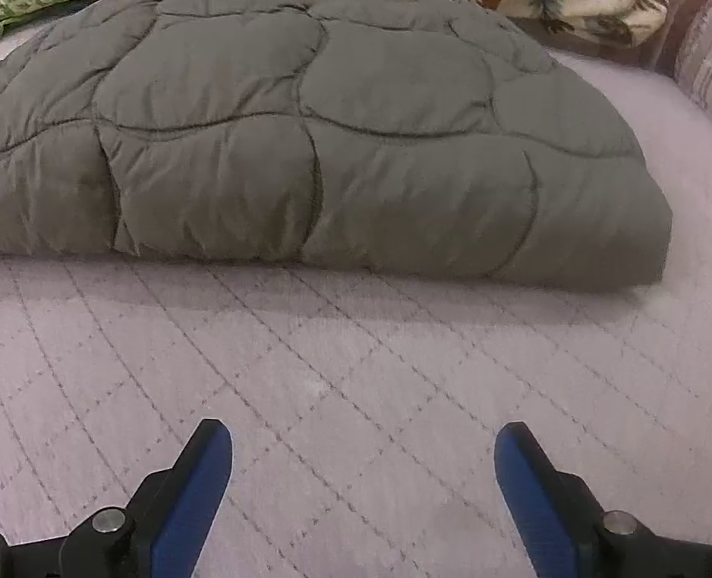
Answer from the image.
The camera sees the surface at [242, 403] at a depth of 193 millimetres.
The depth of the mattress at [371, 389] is 203 millimetres.
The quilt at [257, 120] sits 189 millimetres from the camera.
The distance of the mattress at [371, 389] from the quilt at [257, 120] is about 127 millimetres.
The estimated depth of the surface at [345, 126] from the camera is 194 millimetres.
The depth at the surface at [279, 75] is 199 millimetres.
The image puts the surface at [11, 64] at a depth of 232 millimetres.
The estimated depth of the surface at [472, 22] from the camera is 291 millimetres.
